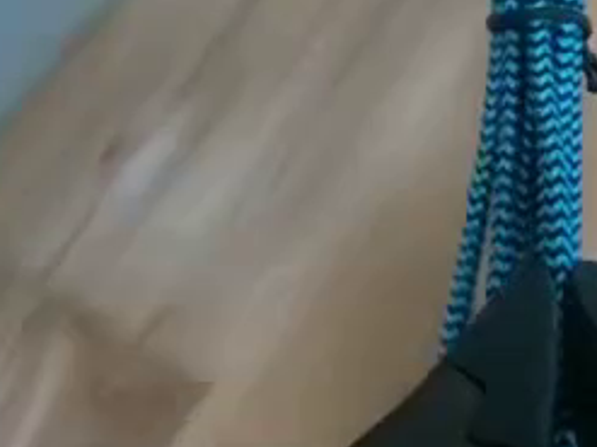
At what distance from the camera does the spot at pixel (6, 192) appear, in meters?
approx. 0.142 m
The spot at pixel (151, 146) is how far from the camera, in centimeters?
approx. 14.1 cm
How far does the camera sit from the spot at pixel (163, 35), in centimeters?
approx. 14.1 cm
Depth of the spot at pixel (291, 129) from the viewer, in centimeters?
approx. 13.9 cm
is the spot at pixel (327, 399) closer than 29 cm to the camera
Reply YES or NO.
YES
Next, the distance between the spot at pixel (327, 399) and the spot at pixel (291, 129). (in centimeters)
approx. 4.7 cm
